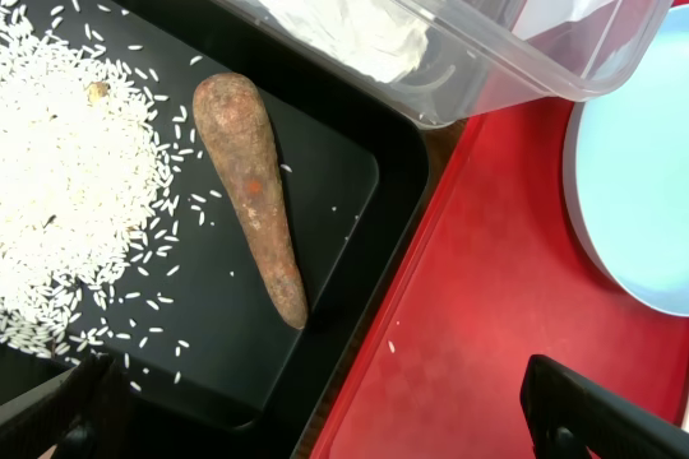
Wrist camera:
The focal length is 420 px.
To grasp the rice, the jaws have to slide left.
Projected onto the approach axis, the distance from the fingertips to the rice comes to 4 inches.
